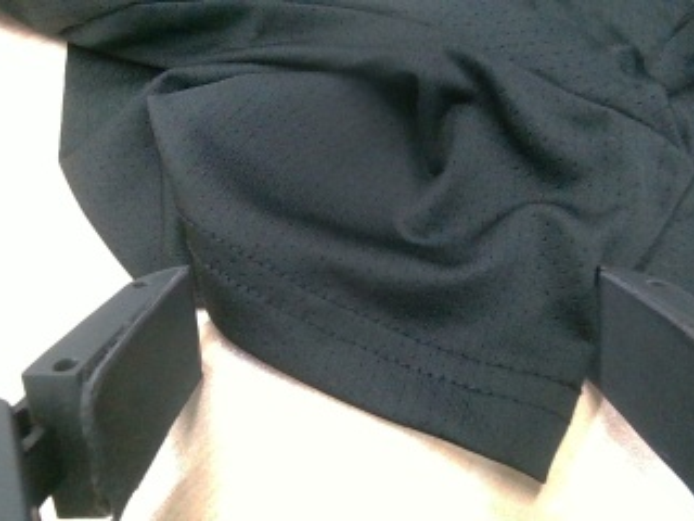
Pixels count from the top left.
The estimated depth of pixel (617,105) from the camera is 94 millimeters.
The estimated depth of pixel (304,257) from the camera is 87 millimeters.
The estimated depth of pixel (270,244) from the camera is 88 millimeters.
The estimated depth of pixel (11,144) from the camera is 127 millimeters.
